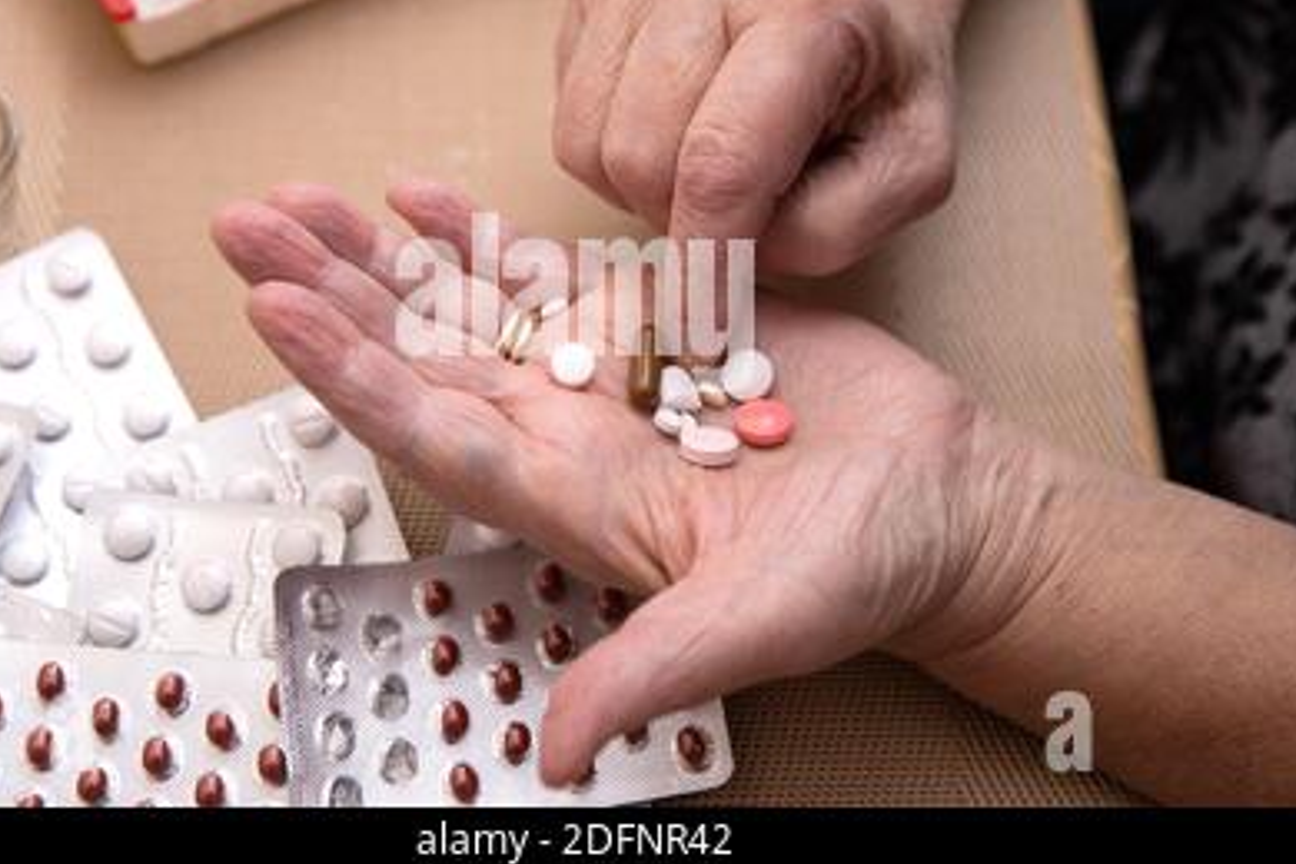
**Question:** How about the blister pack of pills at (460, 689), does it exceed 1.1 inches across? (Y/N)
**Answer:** Y.

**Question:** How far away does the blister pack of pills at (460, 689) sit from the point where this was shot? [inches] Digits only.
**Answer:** 21.0

